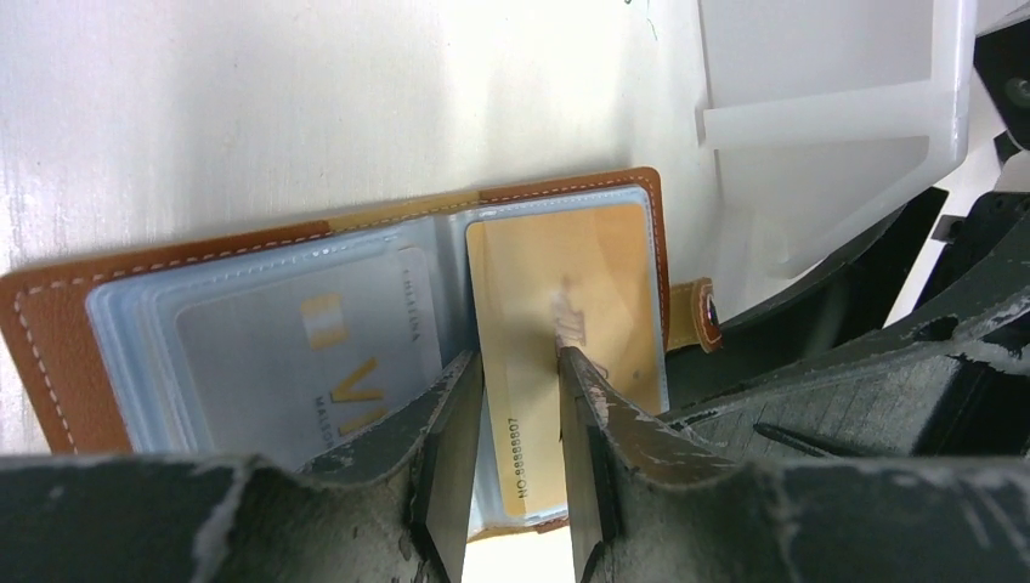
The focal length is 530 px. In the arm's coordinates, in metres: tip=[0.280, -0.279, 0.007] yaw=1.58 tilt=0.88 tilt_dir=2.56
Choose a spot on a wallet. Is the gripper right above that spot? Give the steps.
Wallet: at (244, 343)
Spot straight below the gripper: (516, 358)
Gap right in the image ~ -0.068 m
Gap up in the image ~ 0.017 m
Image right, in the arm's axes = (cos(yaw), sin(yaw)) = (cos(1.58), sin(1.58)) = (-0.009, 1.000)
Image up, in the arm's axes = (-sin(yaw), cos(yaw)) = (-1.000, -0.009)
Move = gap right * image right + gap up * image up = -0.068 * (-0.009, 1.000) + 0.017 * (-1.000, -0.009) = (-0.016, -0.068) m
New position = tip + move = (0.280, -0.279) + (-0.016, -0.068) = (0.264, -0.347) m
Distance to move = sqrt((-0.016)**2 + (-0.068)**2) = 0.070 m
Lined up (within 0.02 m)? 0.070 >= 0.02, so no
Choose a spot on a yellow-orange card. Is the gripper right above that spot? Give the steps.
Yellow-orange card: at (562, 264)
Spot straight below the gripper: (516, 358)
Gap right in the image ~ 0.007 m
Gap up in the image ~ 0.028 m
Image right, in the arm's axes = (cos(yaw), sin(yaw)) = (cos(1.58), sin(1.58)) = (-0.009, 1.000)
Image up, in the arm's axes = (-sin(yaw), cos(yaw)) = (-1.000, -0.009)
Move = gap right * image right + gap up * image up = 0.007 * (-0.009, 1.000) + 0.028 * (-1.000, -0.009) = (-0.028, 0.007) m
New position = tip + move = (0.280, -0.279) + (-0.028, 0.007) = (0.252, -0.272) m
Distance to move = sqrt((-0.028)**2 + 0.007**2) = 0.029 m
Lined up (within 0.02 m)? 0.029 >= 0.02, so no
